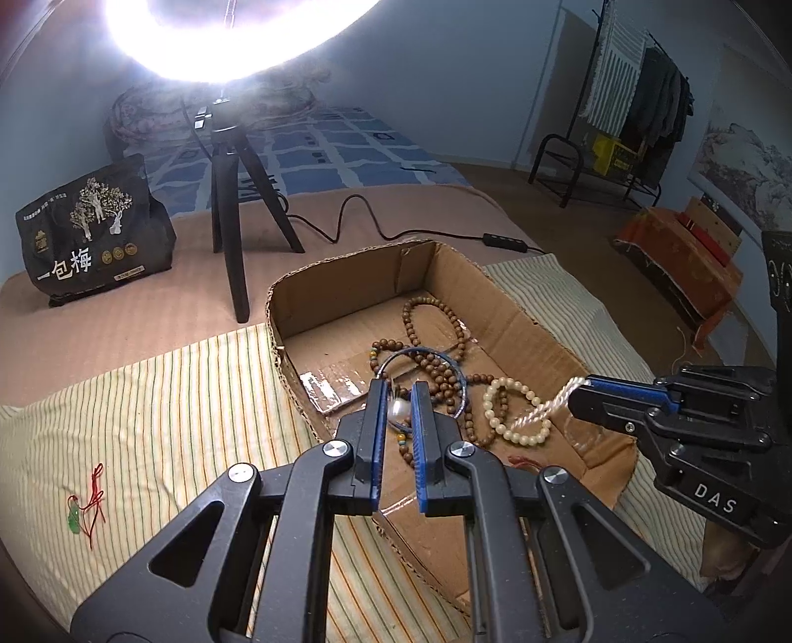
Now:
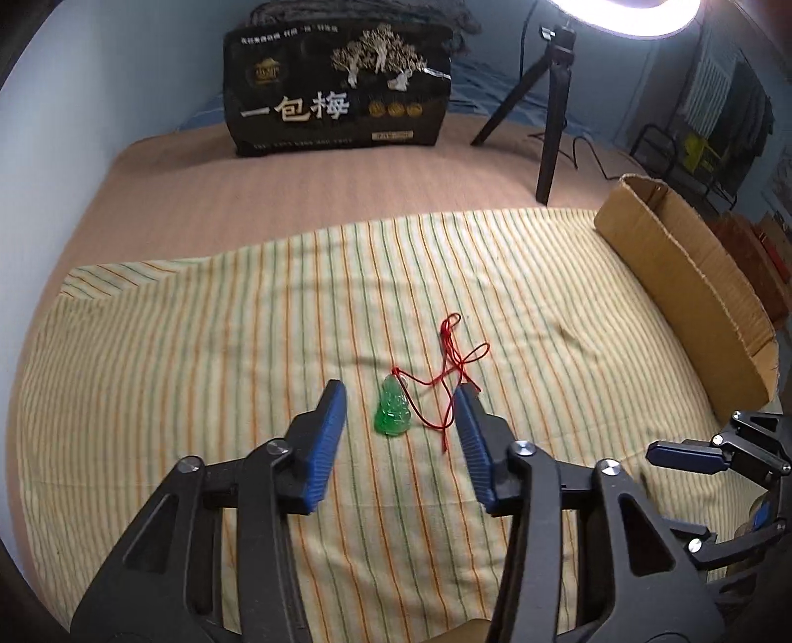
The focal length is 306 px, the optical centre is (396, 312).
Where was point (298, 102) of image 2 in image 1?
[63, 263]
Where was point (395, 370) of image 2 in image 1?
[73, 496]
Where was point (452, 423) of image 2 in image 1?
[93, 534]
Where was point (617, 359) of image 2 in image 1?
hidden
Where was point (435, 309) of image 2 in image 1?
[93, 459]
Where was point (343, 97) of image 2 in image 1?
[86, 251]
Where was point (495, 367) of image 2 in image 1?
[115, 507]
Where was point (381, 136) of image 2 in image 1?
[121, 277]
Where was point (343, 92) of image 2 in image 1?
[85, 247]
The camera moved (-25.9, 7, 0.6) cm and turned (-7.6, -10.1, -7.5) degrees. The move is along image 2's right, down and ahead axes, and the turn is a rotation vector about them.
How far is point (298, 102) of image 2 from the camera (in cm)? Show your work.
Match in image 1: (63, 263)
Lens distortion: too large to triangulate
Estimated depth ≈ 24.2 cm
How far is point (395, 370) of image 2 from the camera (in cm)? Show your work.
Match in image 1: (73, 496)
Lens distortion: too large to triangulate
Estimated depth ≈ 15.6 cm
